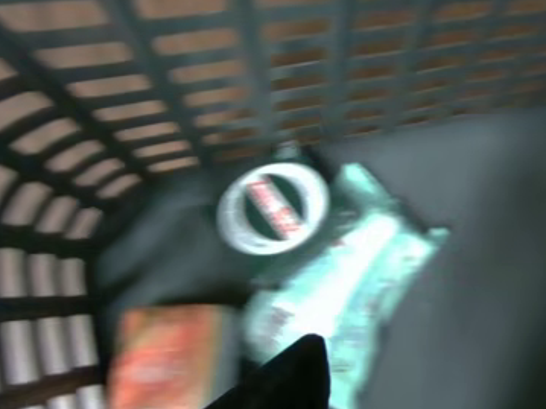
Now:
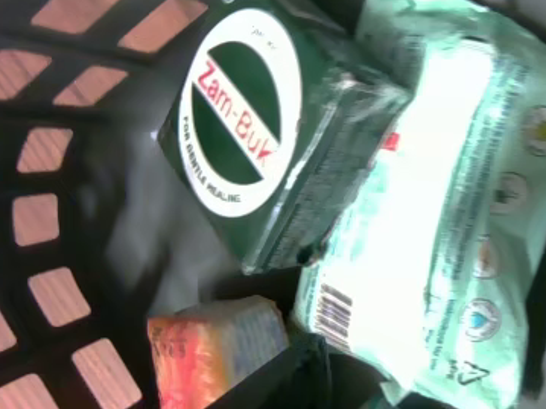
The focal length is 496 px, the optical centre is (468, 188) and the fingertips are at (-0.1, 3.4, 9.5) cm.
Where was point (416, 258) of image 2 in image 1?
[337, 300]
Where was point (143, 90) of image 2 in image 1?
[189, 175]
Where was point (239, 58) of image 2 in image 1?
[284, 183]
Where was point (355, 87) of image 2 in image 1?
[347, 215]
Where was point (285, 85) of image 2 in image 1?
[314, 202]
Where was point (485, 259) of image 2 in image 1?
[369, 307]
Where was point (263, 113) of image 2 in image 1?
[298, 210]
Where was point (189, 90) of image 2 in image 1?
[240, 187]
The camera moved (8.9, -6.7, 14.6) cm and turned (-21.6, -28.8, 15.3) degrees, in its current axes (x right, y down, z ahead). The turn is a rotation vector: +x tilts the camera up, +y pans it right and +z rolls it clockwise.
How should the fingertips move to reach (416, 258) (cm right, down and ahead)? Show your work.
Match in image 1: (337, 300)
Lens distortion: small
With the camera's turn undone = (337, 300) rotated by (21.6, 28.8, -15.3) degrees = (600, 105)
Parallax in x = 600 - 416 = 184 px
Pixels from centre = 600 - 468 = 132 px
Depth = (focal length * move right - pixels from centre * move ahead) / parallax = (496 * 8.9 - 132 * 14.6) / 184 = (4414.4 - 1927.2) / 184 = 2487.2 / 184 = 13.5 cm
Right of the camera = (x - centre x) * depth / focal length = (416 - 468) * 13.5 / 496 = -1.4 cm
Down from the camera = (y - centre y) * depth / focal length = (258 - 188) * 13.5 / 496 = 1.9 cm
Offset = (right, down, depth) - fingertips = (-1.4, 1.9, 13.5) - (-0.1, 3.4, 9.5) = (-1.3, -1.5, 4.0) cm
Between the fingers? no
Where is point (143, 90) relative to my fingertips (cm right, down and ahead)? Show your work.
Match in image 1: (189, 175)
Lens distortion: small
With the camera's turn undone = (189, 175) rotated by (21.6, 28.8, -15.3) degrees = (437, 29)
Parallax in x = 437 - 143 = 294 px
Pixels from centre = 437 - 468 = -31 px
Depth = (focal length * move right - pixels from centre * move ahead) / parallax = (496 * 8.9 - (-31) * 14.6) / 294 = (4414.4 - (-452.6)) / 294 = 4867 / 294 = 16.6 cm
Right of the camera: about -11.1 cm
Down from the camera: about -3.3 cm
Offset = (right, down, depth) - fingertips = (-11.1, -3.3, 16.6) - (-0.1, 3.4, 9.5) = (-11.0, -6.7, 7.1) cm
Between the fingers? no
